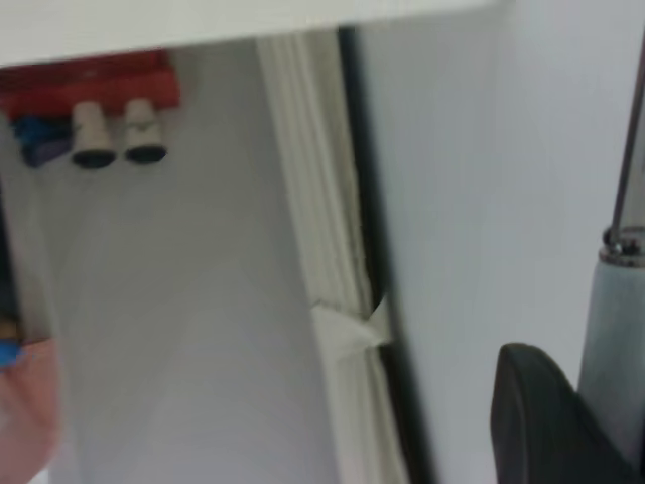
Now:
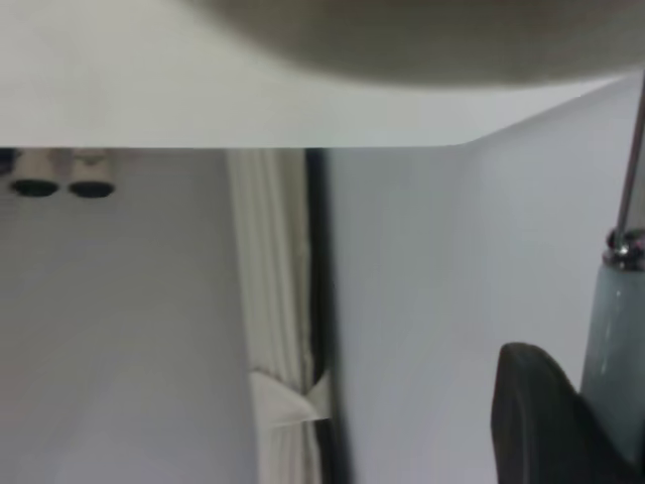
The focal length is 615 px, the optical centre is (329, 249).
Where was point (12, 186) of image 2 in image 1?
[73, 159]
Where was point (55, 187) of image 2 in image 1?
[113, 155]
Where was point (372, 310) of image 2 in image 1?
[420, 222]
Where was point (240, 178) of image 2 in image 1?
[281, 121]
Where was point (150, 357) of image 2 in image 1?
[217, 308]
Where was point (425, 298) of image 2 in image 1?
[469, 189]
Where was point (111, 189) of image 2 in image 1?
[164, 152]
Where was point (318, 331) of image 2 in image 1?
[372, 260]
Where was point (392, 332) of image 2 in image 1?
[441, 236]
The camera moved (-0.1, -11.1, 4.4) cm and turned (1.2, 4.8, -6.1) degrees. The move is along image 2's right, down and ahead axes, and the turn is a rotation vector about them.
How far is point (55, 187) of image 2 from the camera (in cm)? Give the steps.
Match in image 1: (113, 155)
Lens distortion: small
With the camera's turn undone = (113, 155) rotated by (-1.2, -4.8, 6.1) degrees = (65, 139)
Shift in y = 139 - 187 = -48 px
Pixels from centre = 139 - 249 = -110 px
Depth = (focal length * move down - pixels from centre * move ahead) / shift = (615 * (-11.1) - (-110) * 4.4) / (-48) = (-6826.5 - (-484)) / (-48) = -6342.5 / (-48) = 132.1 cm
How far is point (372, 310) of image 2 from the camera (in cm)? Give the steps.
Match in image 1: (420, 222)
Lens distortion: small
With the camera's turn undone = (420, 222) rotated by (-1.2, -4.8, 6.1) degrees = (370, 242)
Shift in y = 242 - 310 = -68 px
Pixels from centre = 242 - 249 = -7 px
Depth = (focal length * move down - pixels from centre * move ahead) / shift = (615 * (-11.1) - (-7) * 4.4) / (-68) = (-6826.5 - (-30.8)) / (-68) = -6795.7 / (-68) = 99.9 cm
